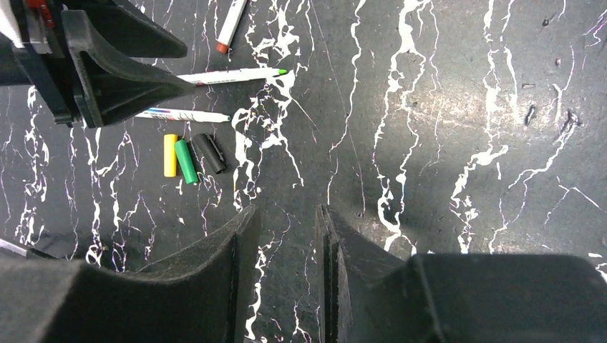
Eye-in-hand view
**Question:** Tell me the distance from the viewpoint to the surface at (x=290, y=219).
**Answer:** ~26.8 cm

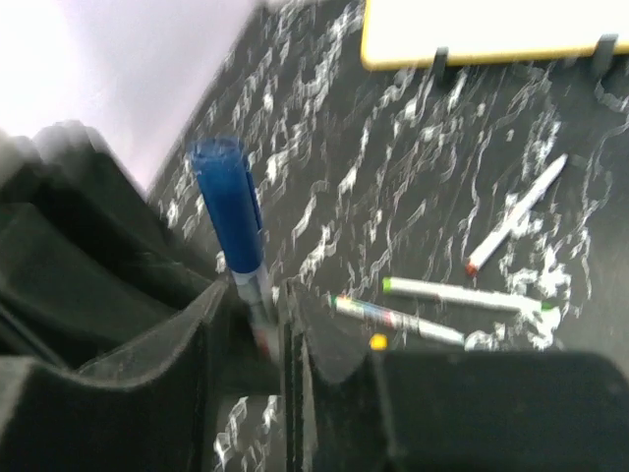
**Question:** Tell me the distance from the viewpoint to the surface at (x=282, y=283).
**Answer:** ~47.6 cm

